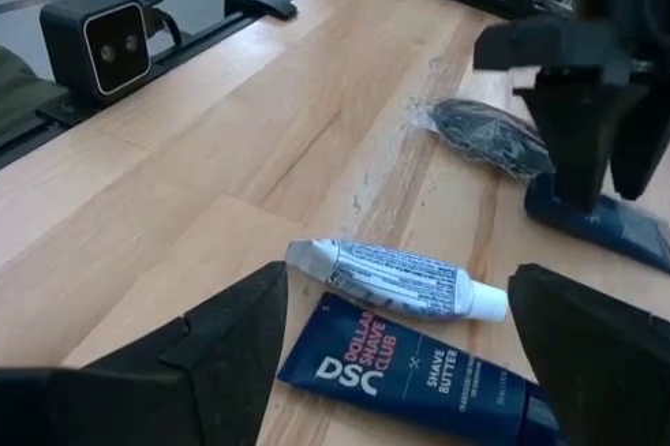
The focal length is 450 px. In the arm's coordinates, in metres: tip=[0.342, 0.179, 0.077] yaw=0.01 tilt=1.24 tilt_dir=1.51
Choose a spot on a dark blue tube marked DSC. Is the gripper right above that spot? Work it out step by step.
Dark blue tube marked DSC: at (386, 364)
Spot straight below the gripper: (341, 409)
Error right in the picture ≈ 0.014 m
Error up in the picture ≈ 0.013 m
Picture right, in the arm's axes = (cos(yaw), sin(yaw)) = (cos(0.01), sin(0.01)) = (1.000, 0.010)
Picture up, in the arm's axes = (-sin(yaw), cos(yaw)) = (-0.010, 1.000)
Move = error right * picture right + error up * picture up = 0.014 * (1.000, 0.010) + 0.013 * (-0.010, 1.000) = (0.014, 0.013) m
Target = tip + move = (0.342, 0.179) + (0.014, 0.013) = (0.356, 0.192) m
Distance to move = sqrt(0.014^2 + 0.013^2) = 0.019 m
Lined up (within 0.02 m)? 0.019 < 0.02, so yes
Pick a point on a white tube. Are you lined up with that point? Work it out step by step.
White tube: at (393, 280)
Spot straight below the gripper: (341, 409)
Error right in the picture ≈ 0.017 m
Error up in the picture ≈ 0.047 m
Picture right, in the arm's axes = (cos(yaw), sin(yaw)) = (cos(0.01), sin(0.01)) = (1.000, 0.010)
Picture up, in the arm's axes = (-sin(yaw), cos(yaw)) = (-0.010, 1.000)
Move = error right * picture right + error up * picture up = 0.017 * (1.000, 0.010) + 0.047 * (-0.010, 1.000) = (0.017, 0.047) m
Target = tip + move = (0.342, 0.179) + (0.017, 0.047) = (0.359, 0.226) m
Distance to move = sqrt(0.017^2 + 0.047^2) = 0.050 m
Lined up (within 0.02 m)? 0.050 >= 0.02, so no
